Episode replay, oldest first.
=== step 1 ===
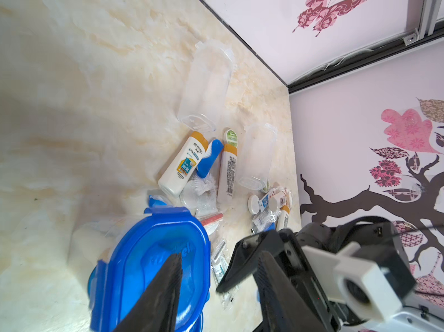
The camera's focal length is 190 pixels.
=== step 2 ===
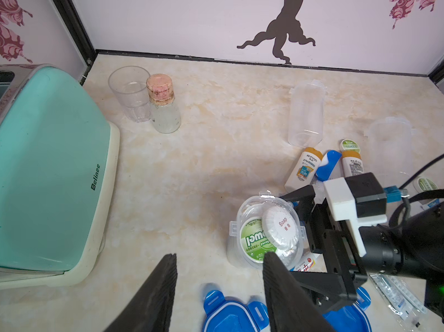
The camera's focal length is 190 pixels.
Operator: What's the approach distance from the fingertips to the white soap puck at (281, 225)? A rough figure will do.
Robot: 4 in
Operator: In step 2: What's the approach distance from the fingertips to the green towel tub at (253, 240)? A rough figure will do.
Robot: 3 in
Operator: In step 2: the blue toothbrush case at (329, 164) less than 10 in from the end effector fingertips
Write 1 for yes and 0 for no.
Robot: 0
